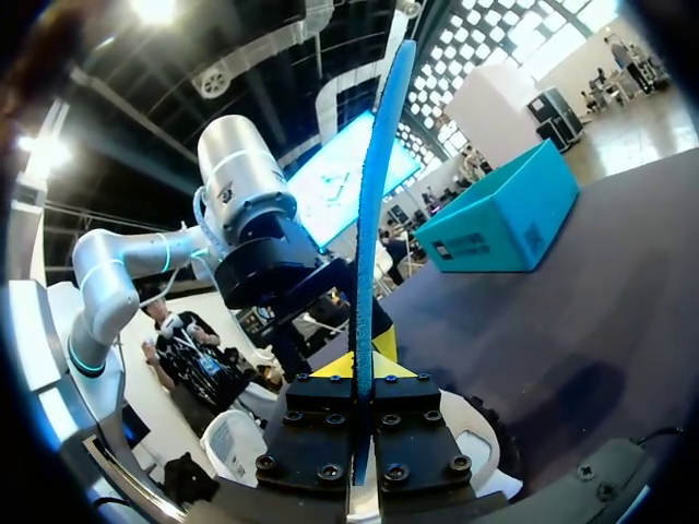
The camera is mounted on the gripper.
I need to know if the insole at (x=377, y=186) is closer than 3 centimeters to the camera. Nope.
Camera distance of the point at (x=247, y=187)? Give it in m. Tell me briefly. From the lens, the point at (x=247, y=187) is about 0.200 meters away.
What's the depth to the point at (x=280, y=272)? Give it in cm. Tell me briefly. The estimated depth of the point at (x=280, y=272) from the camera is 16.5 centimeters.
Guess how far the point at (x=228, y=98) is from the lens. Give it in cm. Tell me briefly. The distance between the lens and the point at (x=228, y=98) is 309.4 centimeters.
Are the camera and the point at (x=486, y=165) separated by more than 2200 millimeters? Yep.
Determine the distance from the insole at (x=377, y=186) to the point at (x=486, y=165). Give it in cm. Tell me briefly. Measured point to point, the insole at (x=377, y=186) and the point at (x=486, y=165) are 697.5 centimeters apart.
